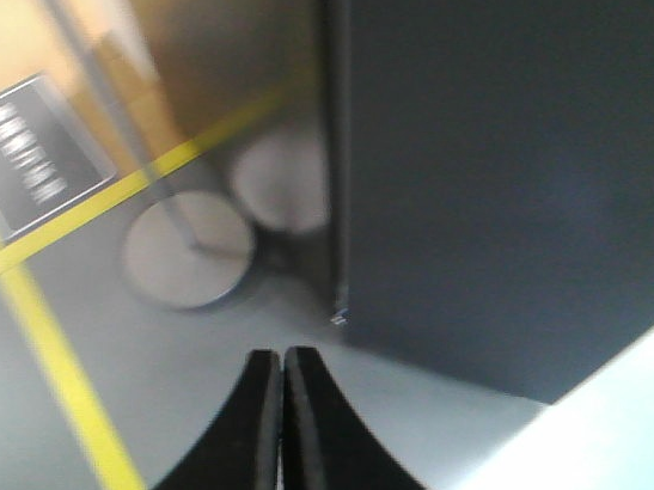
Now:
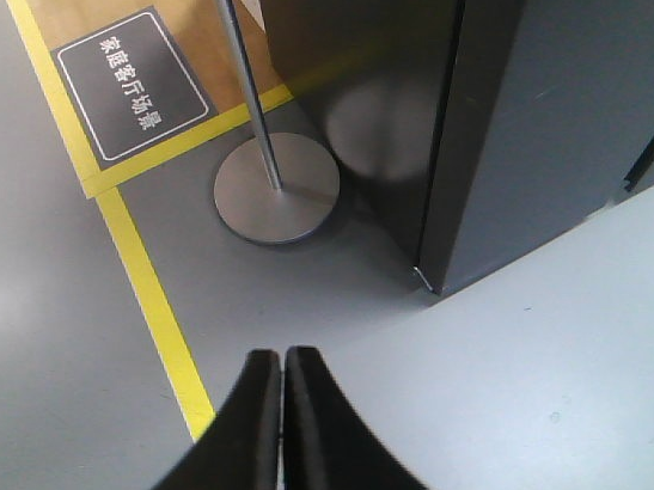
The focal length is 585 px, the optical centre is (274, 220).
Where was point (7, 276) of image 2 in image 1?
out of view
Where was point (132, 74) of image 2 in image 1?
[31, 140]
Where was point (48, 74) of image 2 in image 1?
out of view
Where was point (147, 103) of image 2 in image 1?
[51, 169]
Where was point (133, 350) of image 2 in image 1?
[51, 441]
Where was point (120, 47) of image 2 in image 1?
[16, 113]
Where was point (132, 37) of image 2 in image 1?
[26, 103]
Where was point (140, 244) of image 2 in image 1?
[50, 323]
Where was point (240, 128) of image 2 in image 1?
[148, 189]
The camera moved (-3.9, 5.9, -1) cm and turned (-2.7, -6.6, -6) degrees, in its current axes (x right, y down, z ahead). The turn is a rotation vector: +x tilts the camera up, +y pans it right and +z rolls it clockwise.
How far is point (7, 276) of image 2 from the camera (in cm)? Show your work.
In image 1: out of view, so can't triangulate
Depth by eye ≈ 127.1 cm
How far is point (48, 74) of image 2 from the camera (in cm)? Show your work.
In image 1: out of view, so can't triangulate
Depth by eye ≈ 150.9 cm
